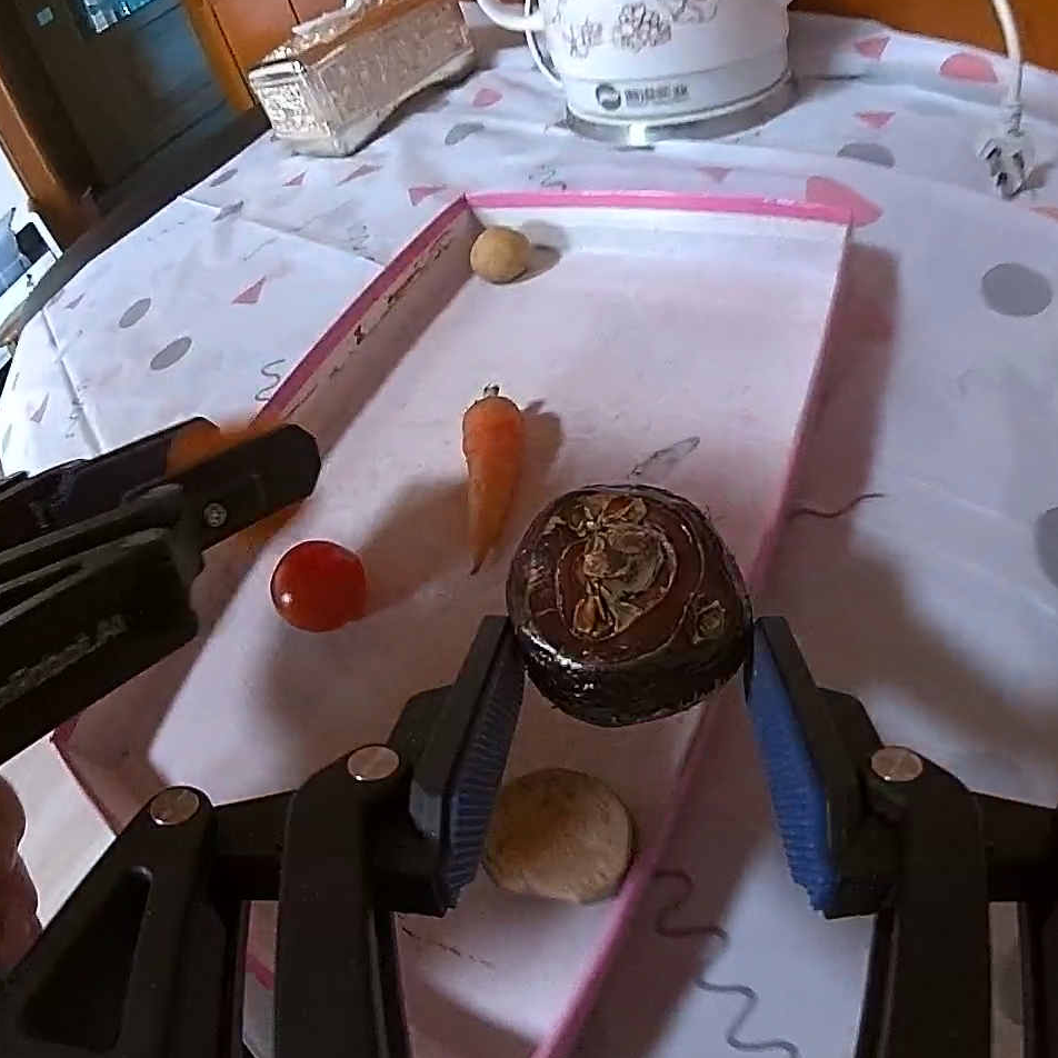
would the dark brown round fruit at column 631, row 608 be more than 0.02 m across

yes

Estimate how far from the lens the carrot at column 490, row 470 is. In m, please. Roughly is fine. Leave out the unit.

0.21

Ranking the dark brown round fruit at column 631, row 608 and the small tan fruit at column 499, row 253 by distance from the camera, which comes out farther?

small tan fruit

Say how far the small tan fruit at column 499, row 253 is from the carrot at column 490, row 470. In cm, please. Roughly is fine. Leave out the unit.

12

